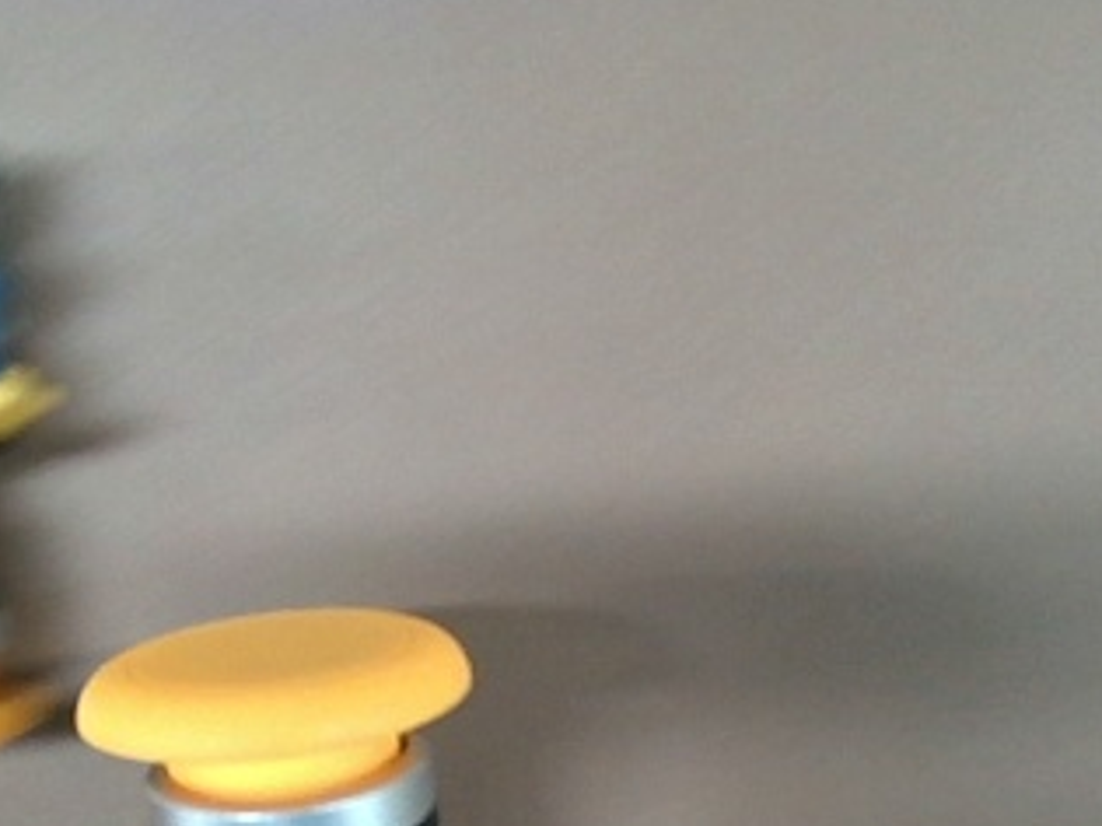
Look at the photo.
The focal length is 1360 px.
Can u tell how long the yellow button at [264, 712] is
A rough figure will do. 4 cm
